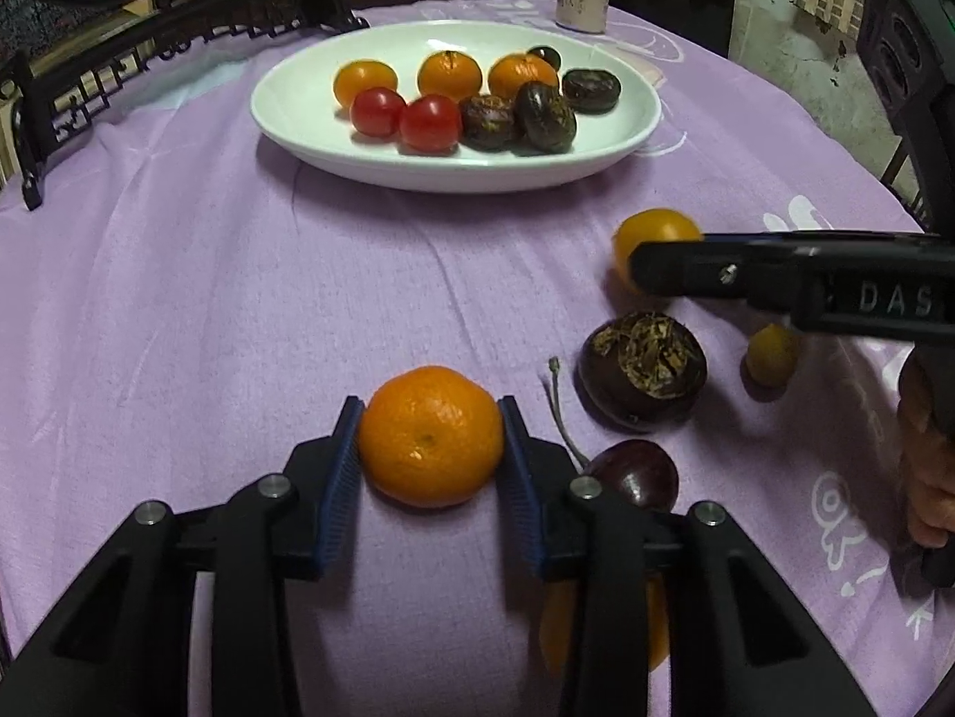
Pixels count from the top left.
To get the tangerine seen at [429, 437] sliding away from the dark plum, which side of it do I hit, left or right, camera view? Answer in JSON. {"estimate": "right"}
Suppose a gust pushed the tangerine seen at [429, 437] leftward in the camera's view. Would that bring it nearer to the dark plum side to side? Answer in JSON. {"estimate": "no"}
